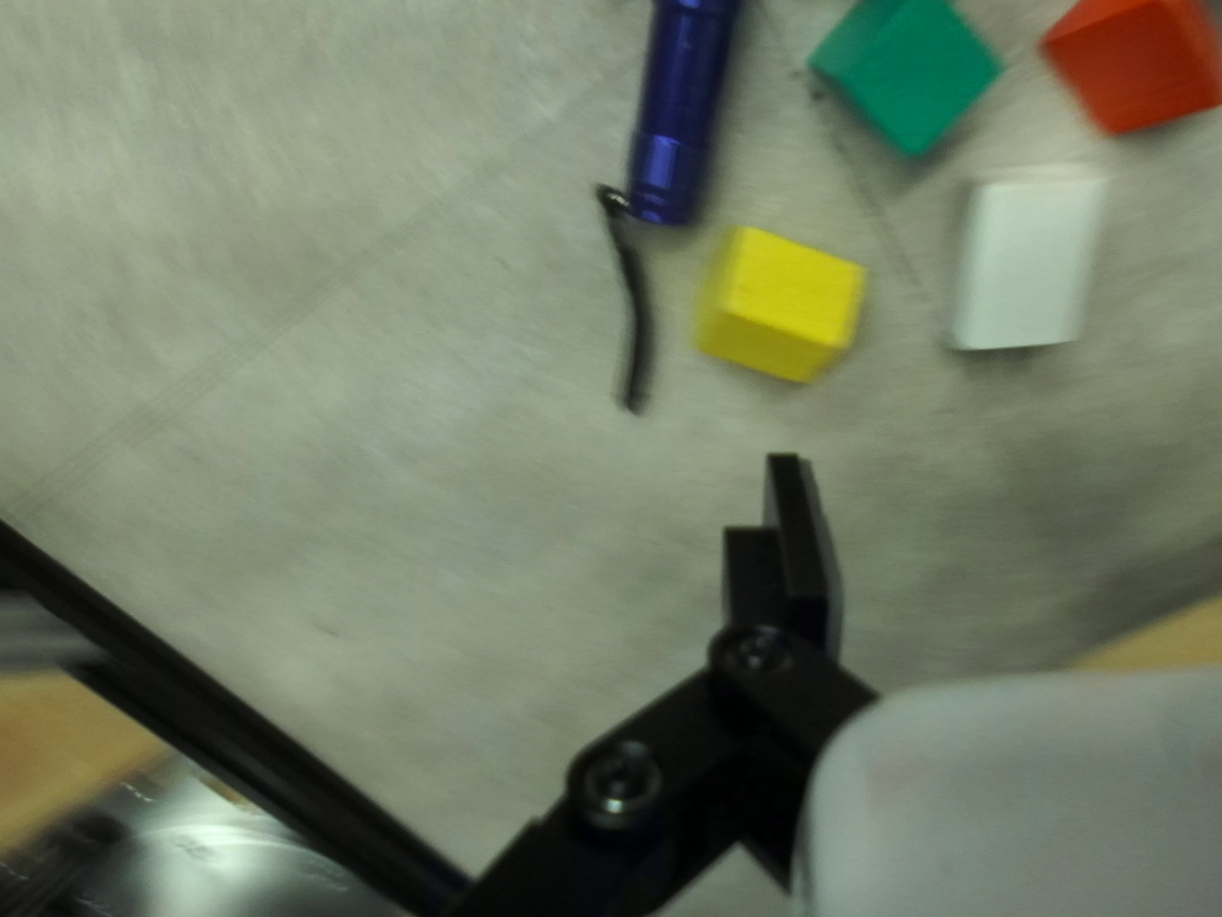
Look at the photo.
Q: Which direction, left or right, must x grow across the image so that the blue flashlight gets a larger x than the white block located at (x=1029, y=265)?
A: left
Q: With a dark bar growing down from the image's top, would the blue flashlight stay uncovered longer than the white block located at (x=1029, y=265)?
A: no
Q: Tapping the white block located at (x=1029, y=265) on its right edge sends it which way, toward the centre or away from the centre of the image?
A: toward the centre
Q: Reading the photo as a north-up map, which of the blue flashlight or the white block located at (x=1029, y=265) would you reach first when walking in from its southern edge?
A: the white block
